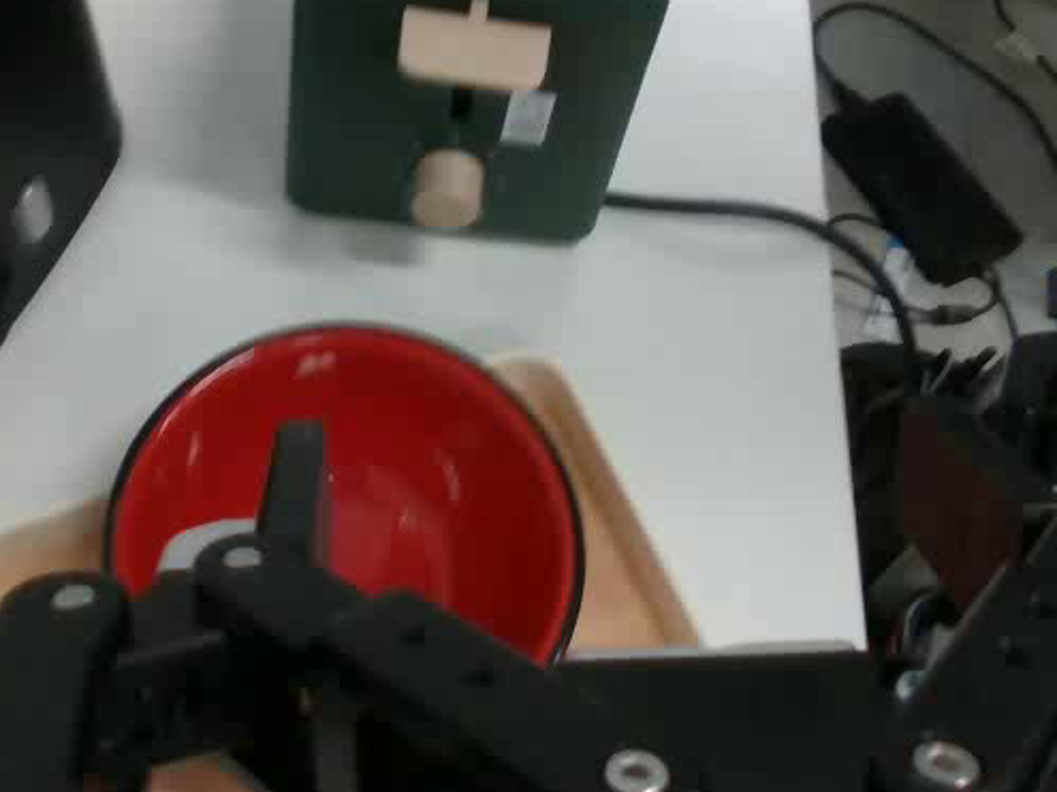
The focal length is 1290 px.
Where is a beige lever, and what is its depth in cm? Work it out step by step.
Position in the image: (468, 50)
Edge pixels: (402, 32), (548, 52)
Span in pixels = sqrt((548 - 402)^2 + (52 - 32)^2) = 147 px
Physical span ≈ 4.8 cm
Distance = focal length * physical span / span in pixels = 1290 * 4.8 / 147 = 42.1 cm
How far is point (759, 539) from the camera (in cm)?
49.7
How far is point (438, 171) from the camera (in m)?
0.50
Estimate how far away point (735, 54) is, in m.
0.62
